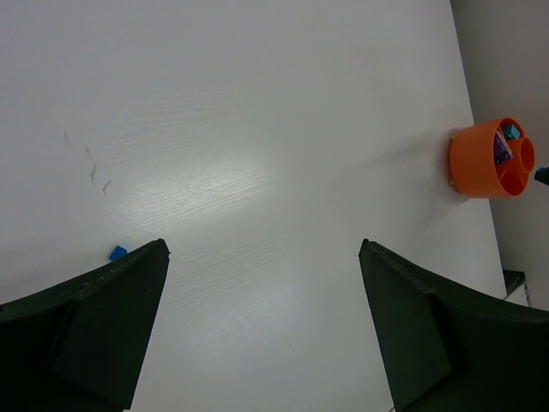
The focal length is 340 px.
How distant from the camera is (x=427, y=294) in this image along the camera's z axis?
8.5cm

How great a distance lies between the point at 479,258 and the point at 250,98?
1.984 ft

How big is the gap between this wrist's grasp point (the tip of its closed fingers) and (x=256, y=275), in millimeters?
285

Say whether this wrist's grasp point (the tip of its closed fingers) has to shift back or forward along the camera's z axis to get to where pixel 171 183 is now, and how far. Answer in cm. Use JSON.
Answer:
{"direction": "forward", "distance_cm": 22.3}

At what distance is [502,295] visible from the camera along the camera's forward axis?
768 mm

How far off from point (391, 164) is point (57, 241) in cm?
49.1

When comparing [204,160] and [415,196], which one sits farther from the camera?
[415,196]

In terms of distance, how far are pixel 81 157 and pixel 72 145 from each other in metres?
0.013

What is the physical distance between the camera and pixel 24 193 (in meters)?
0.300

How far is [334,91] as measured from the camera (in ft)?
1.672

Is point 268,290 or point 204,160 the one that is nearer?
point 204,160

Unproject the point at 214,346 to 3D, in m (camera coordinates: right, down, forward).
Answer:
(-0.075, 0.164, 0.392)

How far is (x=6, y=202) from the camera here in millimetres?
293

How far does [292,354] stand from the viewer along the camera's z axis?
45.0cm

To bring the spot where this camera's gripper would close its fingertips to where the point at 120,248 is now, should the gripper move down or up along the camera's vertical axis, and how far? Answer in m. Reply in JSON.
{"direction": "down", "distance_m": 0.024}

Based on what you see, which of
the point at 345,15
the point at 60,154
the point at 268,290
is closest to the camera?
the point at 60,154

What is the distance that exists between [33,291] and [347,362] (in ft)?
1.364

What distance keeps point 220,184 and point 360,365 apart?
35.5cm

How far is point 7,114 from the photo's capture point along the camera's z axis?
0.972 ft

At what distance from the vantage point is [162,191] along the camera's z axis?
14.43 inches

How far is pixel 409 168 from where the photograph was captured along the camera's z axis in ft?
1.975

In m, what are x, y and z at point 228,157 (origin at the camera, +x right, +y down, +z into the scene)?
(-0.060, -0.060, 0.410)

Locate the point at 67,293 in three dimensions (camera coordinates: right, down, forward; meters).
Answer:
(-0.055, 0.023, 0.086)

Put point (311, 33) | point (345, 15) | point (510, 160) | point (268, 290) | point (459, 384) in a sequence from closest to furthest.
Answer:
point (459, 384) < point (268, 290) < point (311, 33) < point (345, 15) < point (510, 160)

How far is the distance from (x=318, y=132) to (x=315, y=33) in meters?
0.149

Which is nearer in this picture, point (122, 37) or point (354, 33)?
point (122, 37)

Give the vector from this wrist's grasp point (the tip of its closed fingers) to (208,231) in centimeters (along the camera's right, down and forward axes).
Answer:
(-7.5, 1.1, 24.4)
